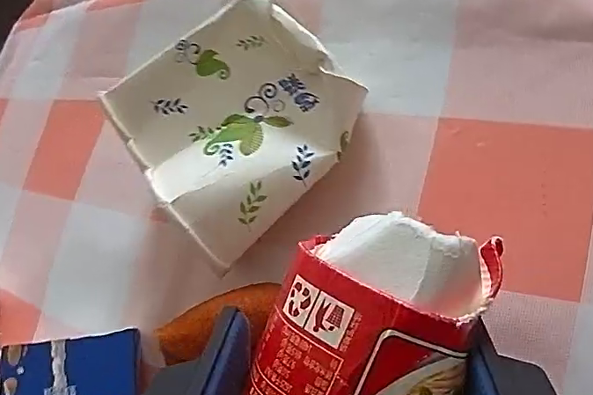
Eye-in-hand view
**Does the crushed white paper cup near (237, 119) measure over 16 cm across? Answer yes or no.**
no

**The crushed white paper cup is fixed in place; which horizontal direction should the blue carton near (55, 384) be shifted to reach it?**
right

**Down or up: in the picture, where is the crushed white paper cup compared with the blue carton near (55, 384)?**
up

